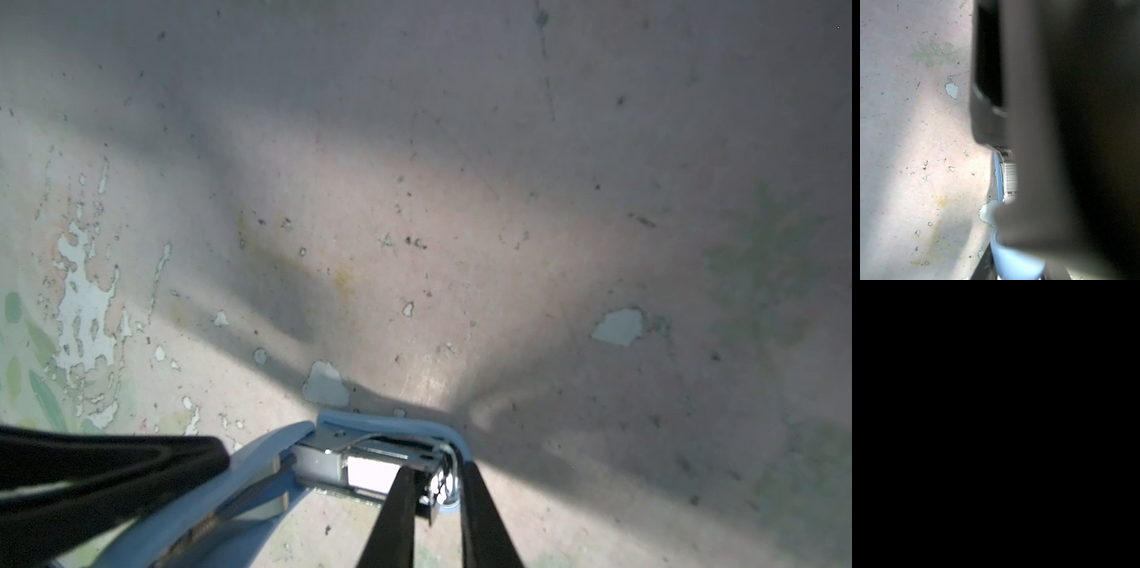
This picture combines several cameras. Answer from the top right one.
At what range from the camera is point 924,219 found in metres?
0.128

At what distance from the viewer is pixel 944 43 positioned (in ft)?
0.467

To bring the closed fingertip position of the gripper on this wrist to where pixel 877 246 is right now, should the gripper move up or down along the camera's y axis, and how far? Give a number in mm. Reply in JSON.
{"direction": "down", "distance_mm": 18}

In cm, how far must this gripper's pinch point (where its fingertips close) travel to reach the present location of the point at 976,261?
5.8

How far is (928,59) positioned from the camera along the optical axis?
5.54 inches

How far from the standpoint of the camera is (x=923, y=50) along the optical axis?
0.464 ft

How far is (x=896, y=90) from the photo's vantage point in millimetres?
138

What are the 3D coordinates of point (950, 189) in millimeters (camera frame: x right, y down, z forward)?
(-40, 38, 131)

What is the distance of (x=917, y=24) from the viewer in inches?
5.64

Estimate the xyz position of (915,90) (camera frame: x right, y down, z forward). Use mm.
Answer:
(-66, -36, 138)

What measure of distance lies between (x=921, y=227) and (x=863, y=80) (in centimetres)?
11.5

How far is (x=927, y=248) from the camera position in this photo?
0.126m

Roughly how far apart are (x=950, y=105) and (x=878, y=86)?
0.055m

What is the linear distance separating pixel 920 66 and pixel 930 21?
0.036 m

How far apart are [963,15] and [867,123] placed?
0.112m

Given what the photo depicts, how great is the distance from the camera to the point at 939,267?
12.4 cm

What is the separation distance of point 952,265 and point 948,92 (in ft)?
0.429

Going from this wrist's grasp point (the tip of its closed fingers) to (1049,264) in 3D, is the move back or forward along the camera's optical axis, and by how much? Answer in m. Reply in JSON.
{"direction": "back", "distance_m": 0.024}

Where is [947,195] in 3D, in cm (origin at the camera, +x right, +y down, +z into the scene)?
(-4.1, 4.2, 13.0)

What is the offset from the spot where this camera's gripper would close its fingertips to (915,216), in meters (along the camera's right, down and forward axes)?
(-0.076, -0.001, 0.039)

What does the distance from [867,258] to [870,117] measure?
0.328ft

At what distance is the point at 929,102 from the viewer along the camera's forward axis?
137mm
